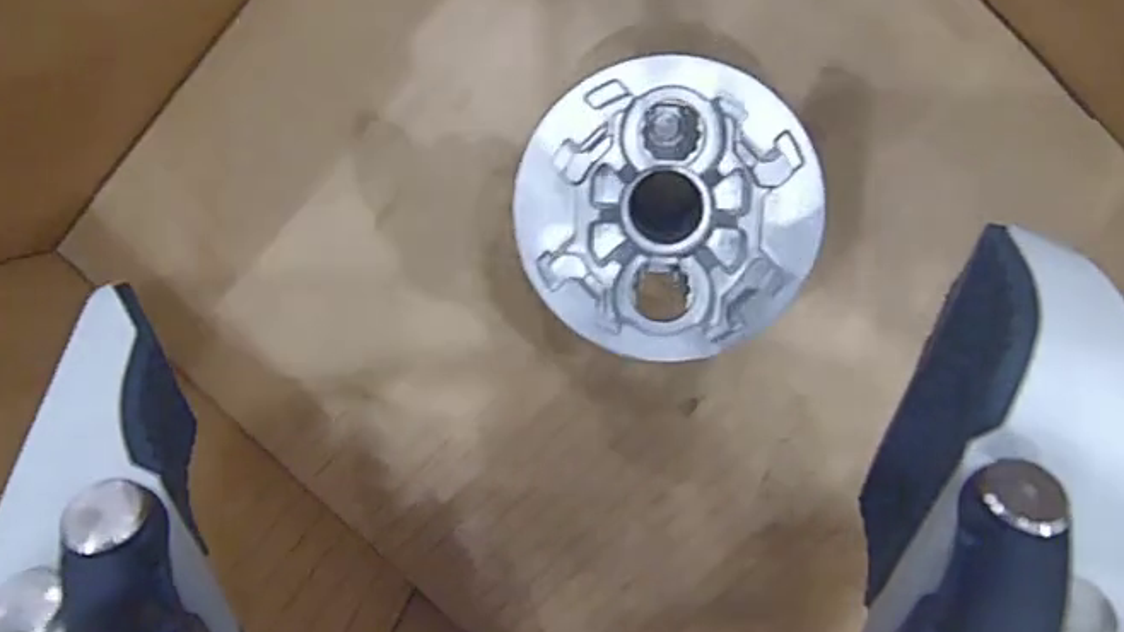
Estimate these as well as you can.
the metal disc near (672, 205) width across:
5.8 centimetres.
